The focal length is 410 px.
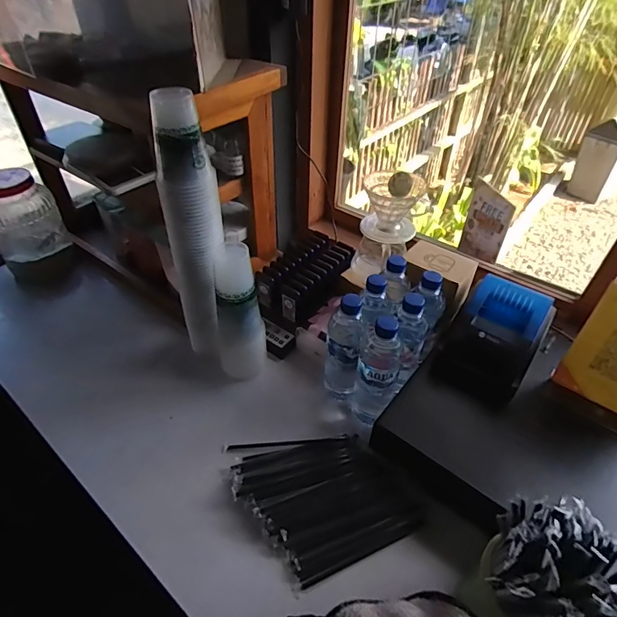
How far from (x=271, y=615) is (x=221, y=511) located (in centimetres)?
13.8

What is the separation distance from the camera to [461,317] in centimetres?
68.5

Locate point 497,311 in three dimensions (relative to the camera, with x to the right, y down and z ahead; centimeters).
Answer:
(30.4, 0.3, 67.5)

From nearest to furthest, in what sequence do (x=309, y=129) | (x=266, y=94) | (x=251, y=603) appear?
1. (x=251, y=603)
2. (x=266, y=94)
3. (x=309, y=129)

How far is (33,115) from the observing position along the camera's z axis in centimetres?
86.5

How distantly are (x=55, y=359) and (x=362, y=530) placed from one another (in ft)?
2.605

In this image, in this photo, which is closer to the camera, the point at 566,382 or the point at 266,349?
the point at 566,382

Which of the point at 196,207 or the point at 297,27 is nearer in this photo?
the point at 196,207

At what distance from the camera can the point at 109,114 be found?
818 mm

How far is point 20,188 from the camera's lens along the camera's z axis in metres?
0.836

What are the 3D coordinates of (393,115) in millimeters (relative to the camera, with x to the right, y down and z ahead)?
(495, -1135, 2387)

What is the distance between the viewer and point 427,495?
0.623 m

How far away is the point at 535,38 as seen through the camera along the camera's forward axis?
2.221m

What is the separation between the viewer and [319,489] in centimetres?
62.2

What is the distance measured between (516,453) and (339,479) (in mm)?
277

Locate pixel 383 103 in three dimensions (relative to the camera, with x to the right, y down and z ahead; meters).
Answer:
(0.417, -1.151, 2.276)

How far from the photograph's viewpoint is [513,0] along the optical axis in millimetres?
2200

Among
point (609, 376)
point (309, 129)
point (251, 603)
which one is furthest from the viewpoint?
point (309, 129)

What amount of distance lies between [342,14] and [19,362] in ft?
3.303

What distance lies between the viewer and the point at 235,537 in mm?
579

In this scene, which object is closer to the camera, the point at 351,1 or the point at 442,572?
the point at 442,572

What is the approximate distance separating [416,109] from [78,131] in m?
2.170

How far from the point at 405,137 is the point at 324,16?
2.067m
